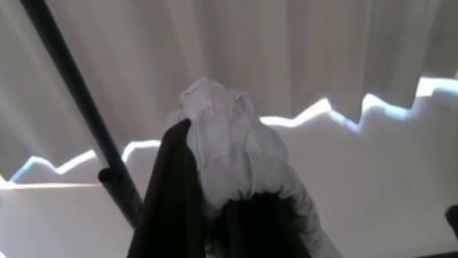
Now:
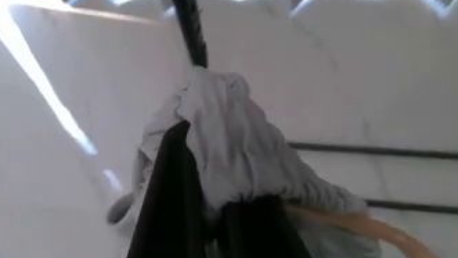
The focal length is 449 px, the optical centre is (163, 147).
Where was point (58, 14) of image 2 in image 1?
[3, 193]
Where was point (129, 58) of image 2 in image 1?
[81, 226]
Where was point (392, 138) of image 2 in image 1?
[348, 256]
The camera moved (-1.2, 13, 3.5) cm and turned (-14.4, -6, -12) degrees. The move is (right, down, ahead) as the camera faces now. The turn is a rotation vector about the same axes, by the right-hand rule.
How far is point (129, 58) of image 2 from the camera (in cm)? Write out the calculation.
In image 1: (81, 226)
Lens distortion: small
Corrected for the turn = (81, 226) rotated by (14.4, 6, 12) degrees = (127, 99)
Parallax in y = 99 - 58 = 41 px
Pixels from centre = 99 - 147 = -48 px
Depth = (focal length · move down - pixels from centre · move ahead) / parallax = (449 · 13 - (-48) · 3.5) / 41 = (5837 - (-168)) / 41 = 6005 / 41 = 146.5 cm
